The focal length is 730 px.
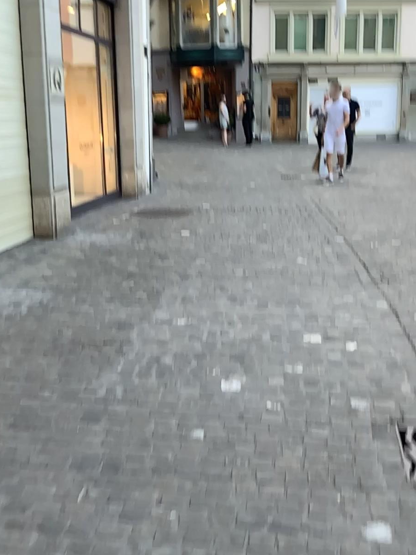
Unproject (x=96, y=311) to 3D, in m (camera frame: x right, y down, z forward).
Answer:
(-0.72, 0.22, 4.76)

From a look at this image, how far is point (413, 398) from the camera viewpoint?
3467 mm

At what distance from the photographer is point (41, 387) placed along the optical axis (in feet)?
11.6

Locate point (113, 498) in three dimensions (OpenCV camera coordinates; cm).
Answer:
(-32, 75, 254)

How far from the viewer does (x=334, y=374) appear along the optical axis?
12.4ft

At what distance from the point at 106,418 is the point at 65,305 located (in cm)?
182

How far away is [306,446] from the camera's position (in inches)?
117

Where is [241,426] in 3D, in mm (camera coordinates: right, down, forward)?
(143, 636, 3157)

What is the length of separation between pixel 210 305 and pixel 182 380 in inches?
51.4

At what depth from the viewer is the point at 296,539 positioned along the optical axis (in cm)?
229

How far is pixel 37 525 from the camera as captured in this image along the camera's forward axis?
238cm

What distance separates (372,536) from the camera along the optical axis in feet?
7.59

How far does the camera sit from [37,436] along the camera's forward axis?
119 inches

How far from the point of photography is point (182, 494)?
2.57 m
